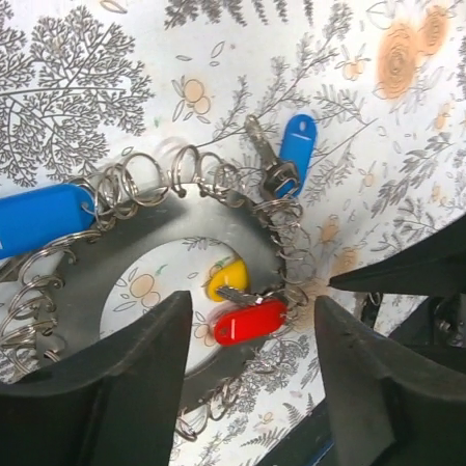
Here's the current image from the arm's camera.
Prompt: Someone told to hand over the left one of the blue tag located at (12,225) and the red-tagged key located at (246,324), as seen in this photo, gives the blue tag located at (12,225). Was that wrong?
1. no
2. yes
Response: 1

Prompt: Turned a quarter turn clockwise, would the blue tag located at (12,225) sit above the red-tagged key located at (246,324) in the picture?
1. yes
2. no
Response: 1

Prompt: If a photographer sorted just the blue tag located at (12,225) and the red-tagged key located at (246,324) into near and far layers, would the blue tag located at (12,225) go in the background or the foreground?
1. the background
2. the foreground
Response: 2

